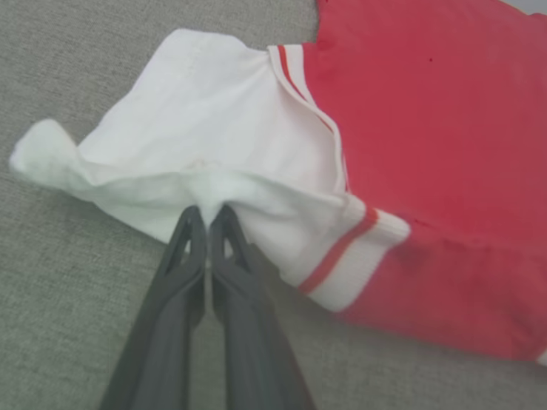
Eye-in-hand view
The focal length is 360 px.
Operator: Which is the more distant of the spot at pixel (x=313, y=112) and the spot at pixel (x=19, y=320)?
Robot: spot at pixel (x=313, y=112)
Operator: What's the depth to the spot at pixel (x=457, y=143) (centimeters)?
Robot: 20.9
Operator: Checking: how far is the spot at pixel (x=535, y=237) from my camera right now (centimeters)?
Robot: 18.9
Operator: Check which of the spot at pixel (x=343, y=4) and the spot at pixel (x=382, y=189) is farther from the camera.
Robot: spot at pixel (x=343, y=4)
Operator: What's the distance between the spot at pixel (x=535, y=237) and the spot at pixel (x=313, y=112) (centimeters)?
Robot: 12.4
Operator: How far off is the spot at pixel (x=129, y=261) from whoever took this picture (centimeters)?
Robot: 12.2
